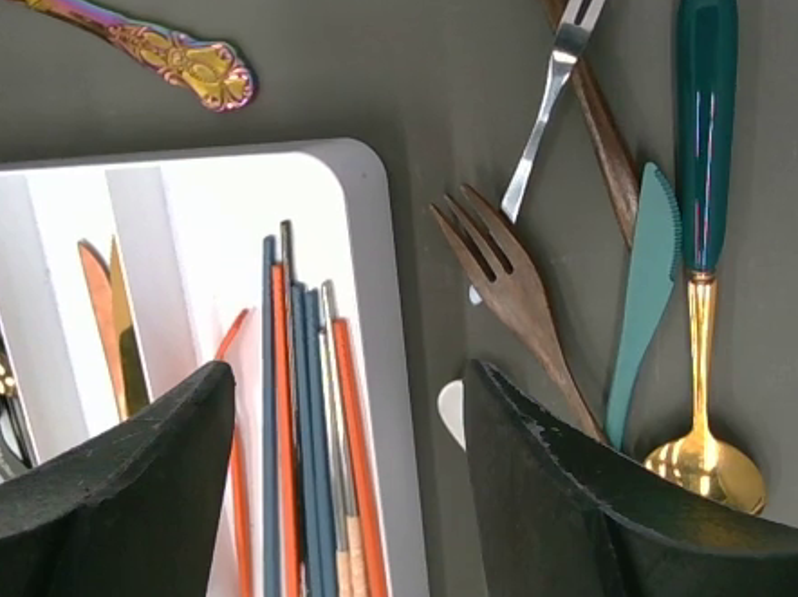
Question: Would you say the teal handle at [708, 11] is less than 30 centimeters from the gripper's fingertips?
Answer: Yep

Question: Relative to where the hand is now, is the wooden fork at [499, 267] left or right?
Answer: Right!

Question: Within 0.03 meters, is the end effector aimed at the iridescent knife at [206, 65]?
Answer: Nope

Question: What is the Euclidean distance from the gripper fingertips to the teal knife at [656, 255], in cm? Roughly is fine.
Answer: About 12 centimeters.

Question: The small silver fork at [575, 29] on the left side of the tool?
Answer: Nope

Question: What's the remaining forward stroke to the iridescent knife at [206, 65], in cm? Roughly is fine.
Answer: Approx. 15 centimeters.

